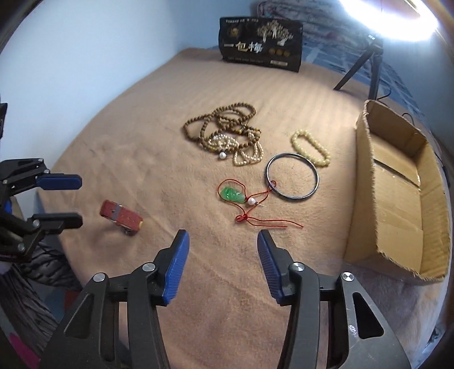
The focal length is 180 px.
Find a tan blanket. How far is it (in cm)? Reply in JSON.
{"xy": [134, 158], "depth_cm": 26.7}
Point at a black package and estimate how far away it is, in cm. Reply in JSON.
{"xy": [259, 41], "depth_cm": 34.0}
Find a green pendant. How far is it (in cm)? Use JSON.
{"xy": [229, 194], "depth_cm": 20.6}
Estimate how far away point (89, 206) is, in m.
0.233
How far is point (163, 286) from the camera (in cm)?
6.6
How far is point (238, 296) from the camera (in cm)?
14.9
